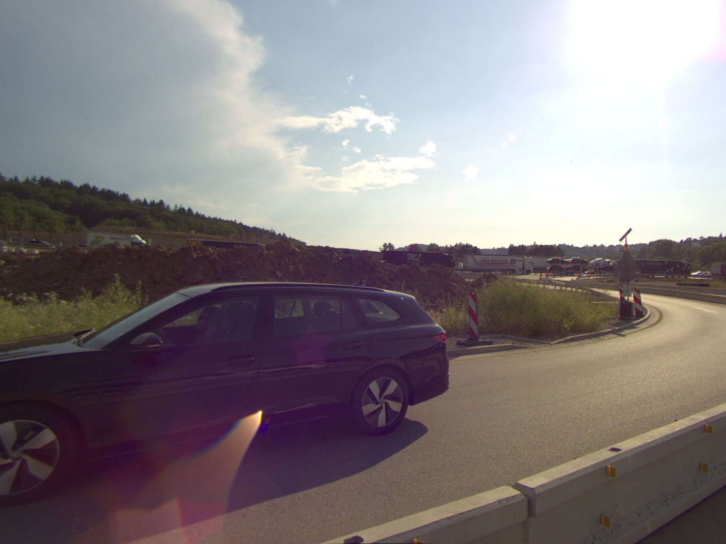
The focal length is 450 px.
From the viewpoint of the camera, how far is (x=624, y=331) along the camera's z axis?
1299 cm

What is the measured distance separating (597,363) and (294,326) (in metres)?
6.30

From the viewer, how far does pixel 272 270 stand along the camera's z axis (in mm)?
18219

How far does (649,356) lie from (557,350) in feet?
5.72

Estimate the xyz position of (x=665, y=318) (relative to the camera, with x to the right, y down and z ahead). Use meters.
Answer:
(11.93, 1.76, 17.02)

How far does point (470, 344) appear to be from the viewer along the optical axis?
33.6 feet

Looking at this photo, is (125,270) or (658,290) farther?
(658,290)

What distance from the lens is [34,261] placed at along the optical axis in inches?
686

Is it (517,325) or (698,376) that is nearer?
(698,376)

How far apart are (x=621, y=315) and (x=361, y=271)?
10.7m

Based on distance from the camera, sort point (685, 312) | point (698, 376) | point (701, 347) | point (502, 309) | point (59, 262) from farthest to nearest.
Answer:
point (685, 312)
point (59, 262)
point (502, 309)
point (701, 347)
point (698, 376)

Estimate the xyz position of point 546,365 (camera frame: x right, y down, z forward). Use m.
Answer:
(3.27, 1.60, 7.78)

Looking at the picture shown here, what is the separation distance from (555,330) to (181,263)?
13.3m

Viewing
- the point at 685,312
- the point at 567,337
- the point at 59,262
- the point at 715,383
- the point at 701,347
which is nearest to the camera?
the point at 715,383

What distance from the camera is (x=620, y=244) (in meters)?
18.9

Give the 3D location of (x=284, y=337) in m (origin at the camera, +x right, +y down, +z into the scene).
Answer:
(-0.70, 0.57, 4.05)

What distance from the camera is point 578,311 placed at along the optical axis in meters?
12.8

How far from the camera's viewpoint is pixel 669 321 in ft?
52.1

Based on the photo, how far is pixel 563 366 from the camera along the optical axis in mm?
7745

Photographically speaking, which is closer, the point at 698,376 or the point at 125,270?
the point at 698,376

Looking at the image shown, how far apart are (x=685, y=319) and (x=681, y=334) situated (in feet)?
17.9

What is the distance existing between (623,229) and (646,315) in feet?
12.0

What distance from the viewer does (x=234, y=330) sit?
152 inches
